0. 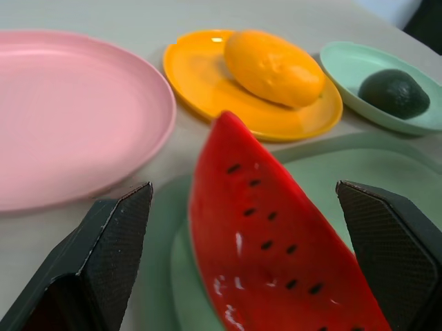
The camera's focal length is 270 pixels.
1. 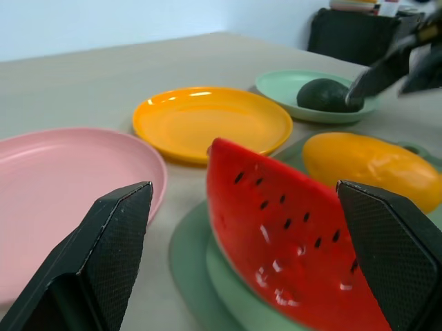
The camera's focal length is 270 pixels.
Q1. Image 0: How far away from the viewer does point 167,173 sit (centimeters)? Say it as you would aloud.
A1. Nineteen centimetres.

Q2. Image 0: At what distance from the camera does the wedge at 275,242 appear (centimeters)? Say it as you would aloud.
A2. Eleven centimetres.

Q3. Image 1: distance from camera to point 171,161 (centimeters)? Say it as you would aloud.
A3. Twenty-eight centimetres.

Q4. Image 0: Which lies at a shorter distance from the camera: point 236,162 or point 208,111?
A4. Point 236,162.

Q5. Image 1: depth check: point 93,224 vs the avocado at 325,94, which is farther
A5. The avocado at 325,94.

